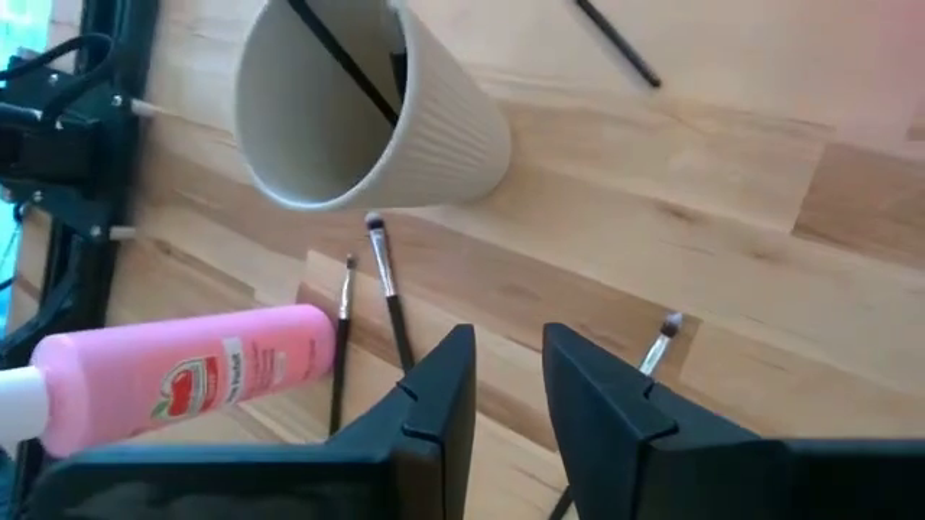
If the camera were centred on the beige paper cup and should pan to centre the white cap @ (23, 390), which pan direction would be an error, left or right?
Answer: right
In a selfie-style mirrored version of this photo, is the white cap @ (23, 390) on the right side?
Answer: yes
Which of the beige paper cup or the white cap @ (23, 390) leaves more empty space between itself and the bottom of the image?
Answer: the beige paper cup
